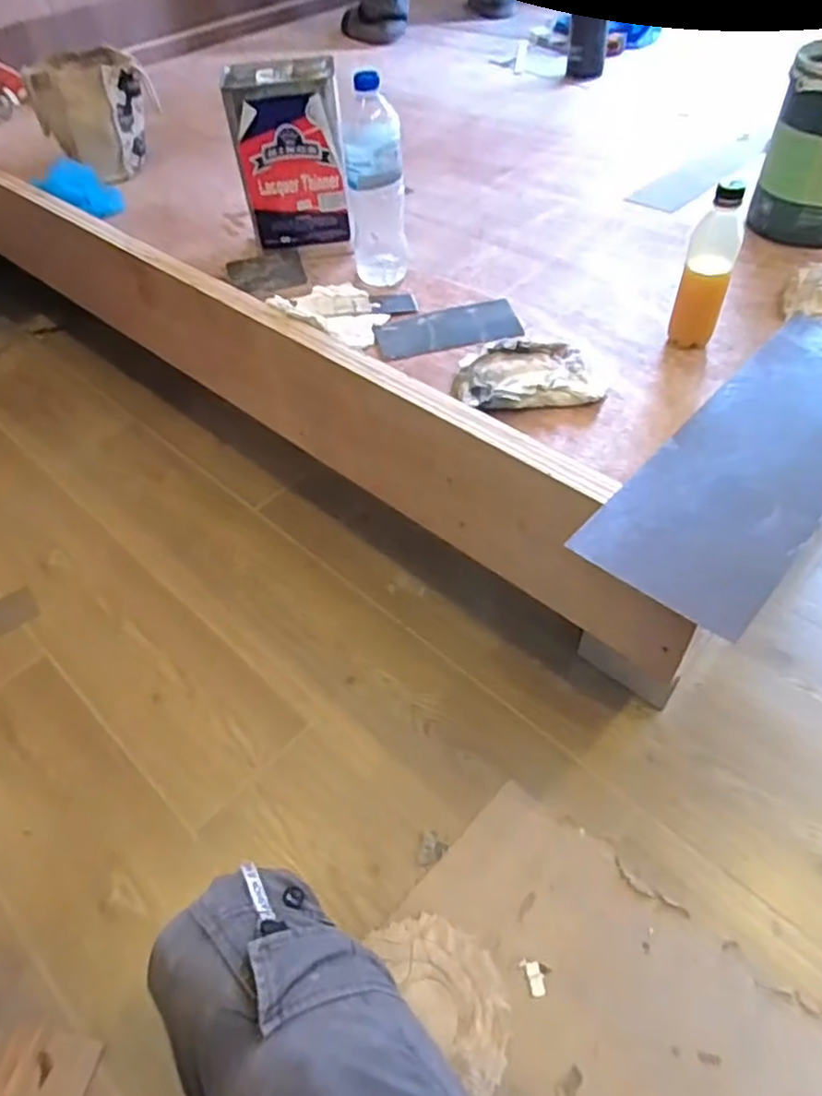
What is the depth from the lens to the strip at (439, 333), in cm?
90.7
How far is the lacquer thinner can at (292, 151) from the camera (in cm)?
100.0
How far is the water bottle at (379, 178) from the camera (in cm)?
92.2
